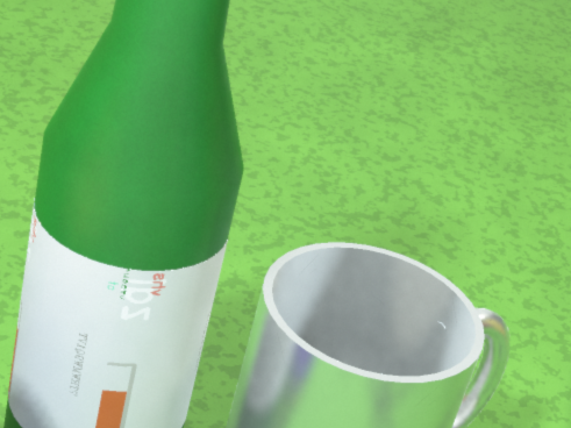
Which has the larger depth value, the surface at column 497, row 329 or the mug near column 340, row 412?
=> the surface at column 497, row 329
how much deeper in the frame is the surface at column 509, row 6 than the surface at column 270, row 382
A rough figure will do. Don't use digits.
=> fifty-eight centimetres
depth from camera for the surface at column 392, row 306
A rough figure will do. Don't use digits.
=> forty-four centimetres
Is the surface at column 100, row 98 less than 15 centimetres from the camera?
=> no
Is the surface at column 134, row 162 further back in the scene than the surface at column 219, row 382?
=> no
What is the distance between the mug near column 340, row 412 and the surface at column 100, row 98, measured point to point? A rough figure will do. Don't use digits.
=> twelve centimetres
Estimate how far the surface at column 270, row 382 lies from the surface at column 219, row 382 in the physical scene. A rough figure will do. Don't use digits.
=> eleven centimetres
